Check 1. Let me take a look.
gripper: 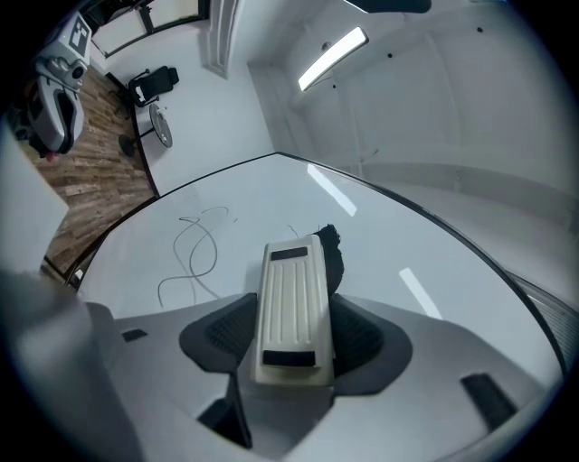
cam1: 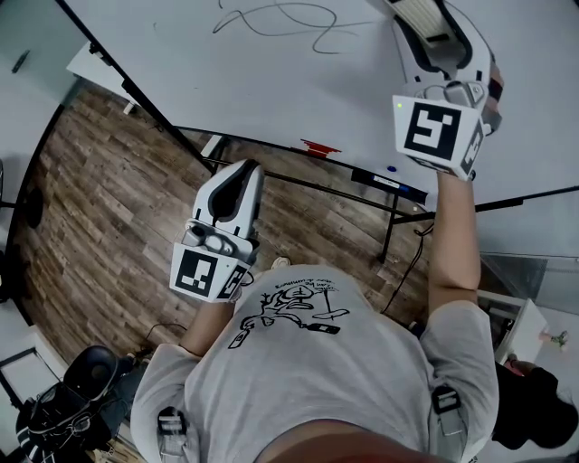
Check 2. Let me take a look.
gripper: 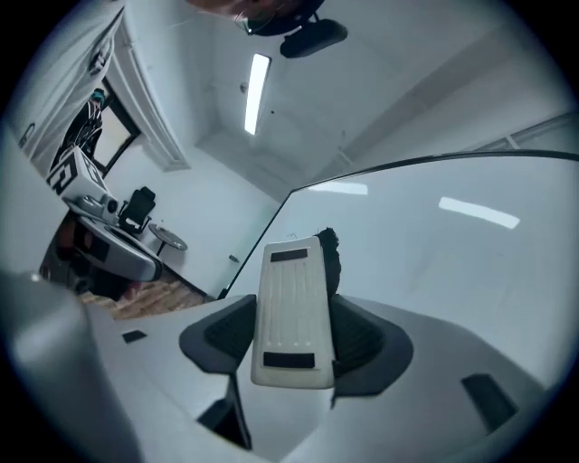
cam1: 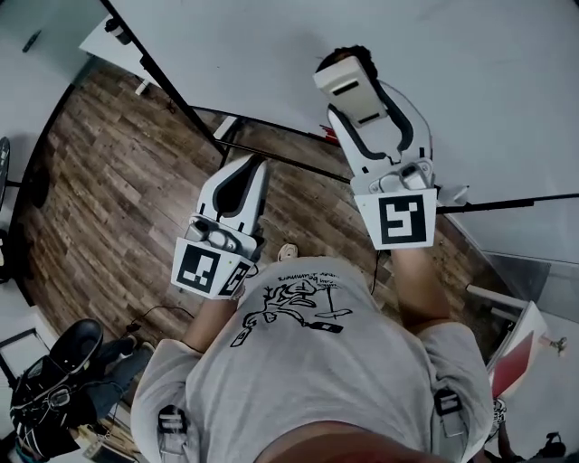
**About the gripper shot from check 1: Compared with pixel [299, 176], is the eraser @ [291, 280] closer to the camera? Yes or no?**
yes

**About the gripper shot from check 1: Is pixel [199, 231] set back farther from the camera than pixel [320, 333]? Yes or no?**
yes

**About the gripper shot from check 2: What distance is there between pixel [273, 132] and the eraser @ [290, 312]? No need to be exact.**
about 2.99 m

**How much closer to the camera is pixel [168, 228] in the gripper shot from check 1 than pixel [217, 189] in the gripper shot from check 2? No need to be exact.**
2.31 m

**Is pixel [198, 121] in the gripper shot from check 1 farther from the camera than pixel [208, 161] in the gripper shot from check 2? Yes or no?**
no

